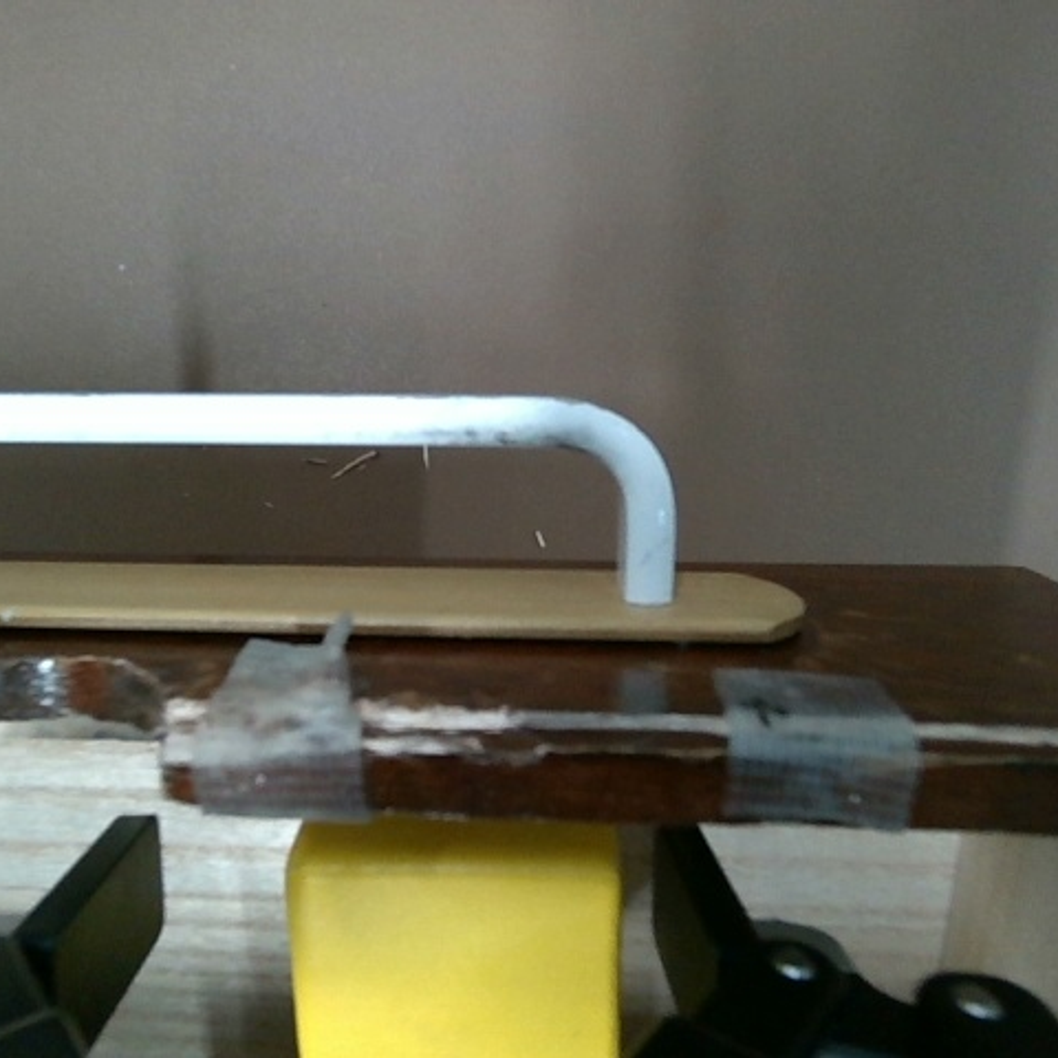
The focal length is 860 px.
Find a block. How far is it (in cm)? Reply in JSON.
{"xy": [450, 937], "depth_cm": 13.3}
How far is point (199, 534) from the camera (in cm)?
29.2
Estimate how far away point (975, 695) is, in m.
0.10
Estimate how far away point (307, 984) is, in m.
0.14
